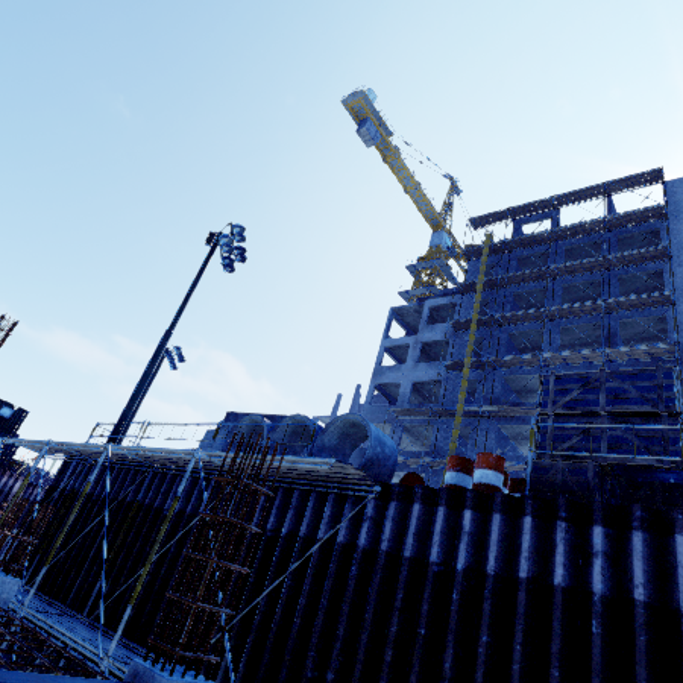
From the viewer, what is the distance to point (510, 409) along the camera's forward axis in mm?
33639

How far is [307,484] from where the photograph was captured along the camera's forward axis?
10.8 metres

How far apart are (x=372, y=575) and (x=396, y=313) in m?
41.3

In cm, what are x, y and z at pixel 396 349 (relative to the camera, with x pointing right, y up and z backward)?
(555, -78, -4733)

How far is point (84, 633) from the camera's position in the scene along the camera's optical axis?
10831 mm

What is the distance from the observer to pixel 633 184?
3821 cm

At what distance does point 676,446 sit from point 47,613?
1383cm

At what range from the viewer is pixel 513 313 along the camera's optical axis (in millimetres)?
37362

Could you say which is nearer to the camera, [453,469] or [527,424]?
[453,469]

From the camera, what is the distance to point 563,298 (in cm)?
4013

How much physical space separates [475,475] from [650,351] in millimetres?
27239

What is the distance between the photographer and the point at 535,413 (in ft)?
109

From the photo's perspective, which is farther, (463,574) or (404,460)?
(404,460)

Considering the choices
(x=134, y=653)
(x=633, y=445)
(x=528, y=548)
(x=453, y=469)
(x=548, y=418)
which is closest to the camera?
(x=528, y=548)

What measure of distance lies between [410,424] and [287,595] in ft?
102

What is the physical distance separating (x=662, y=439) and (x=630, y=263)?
32.4m

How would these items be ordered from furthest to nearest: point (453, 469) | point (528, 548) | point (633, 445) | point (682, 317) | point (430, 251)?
point (430, 251), point (682, 317), point (453, 469), point (633, 445), point (528, 548)

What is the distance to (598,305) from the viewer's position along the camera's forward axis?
3395 centimetres

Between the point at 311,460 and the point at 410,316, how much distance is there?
41.2 m

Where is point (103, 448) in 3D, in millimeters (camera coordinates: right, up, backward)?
(-6819, -3078, -14353)

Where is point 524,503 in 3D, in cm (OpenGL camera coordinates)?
(295, -258, -775)

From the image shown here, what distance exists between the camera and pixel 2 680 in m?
3.65

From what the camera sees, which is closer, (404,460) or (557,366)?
(557,366)
